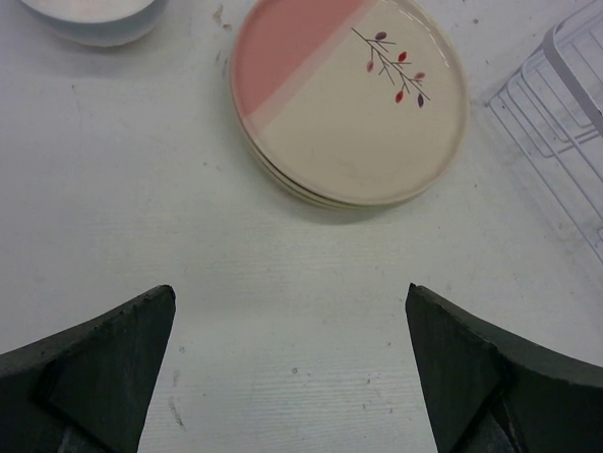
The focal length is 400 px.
Q: Someone sees this photo directly on a screen. Which half, left or right, should they look at to find the part of the dish rack at (560, 107)?
A: right
Q: In an upside-down mirrored copy of this picture, flipped only top to bottom, which half holds the part of the dish rack at (560, 107): right or left?
A: right
